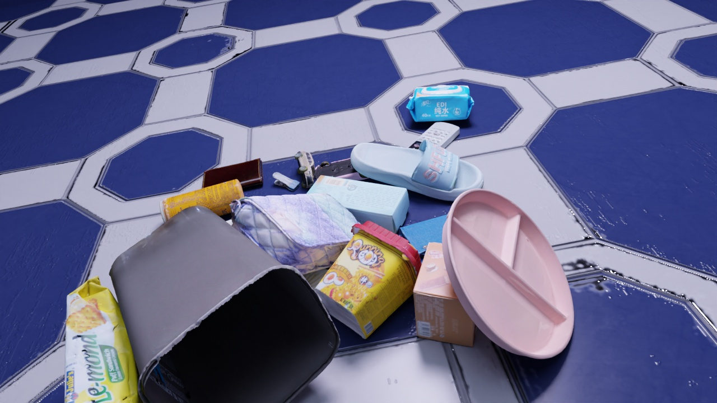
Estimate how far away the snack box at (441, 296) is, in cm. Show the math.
Edge pixels: (439, 242), (447, 343)
Actual size: about 13.4 cm
Size in the image = sqrt((447 - 439)^2 + (343 - 242)^2) = 101 px
Focal length: about 510 px
Distance = focal length * actual size / size in the image = 510 * 13.4 / 101 = 67.7 cm
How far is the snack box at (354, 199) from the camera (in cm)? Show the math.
Edge pixels: (312, 185), (407, 213)
Actual size: about 17.1 cm
Size in the image = sqrt((407 - 312)^2 + (213 - 185)^2) = 99 px
Distance = focal length * actual size / size in the image = 510 * 17.1 / 99 = 88.1 cm
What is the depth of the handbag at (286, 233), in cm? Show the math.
Edge pixels: (232, 220), (357, 221)
Actual size: about 18.8 cm
Size in the image = sqrt((357 - 232)^2 + (221 - 220)^2) = 125 px
Distance = focal length * actual size / size in the image = 510 * 18.8 / 125 = 76.7 cm
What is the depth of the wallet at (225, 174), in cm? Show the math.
Edge pixels: (202, 185), (262, 171)
Actual size: about 12.5 cm
Size in the image = sqrt((262 - 202)^2 + (185 - 171)^2) = 62 px
Distance = focal length * actual size / size in the image = 510 * 12.5 / 62 = 102.8 cm
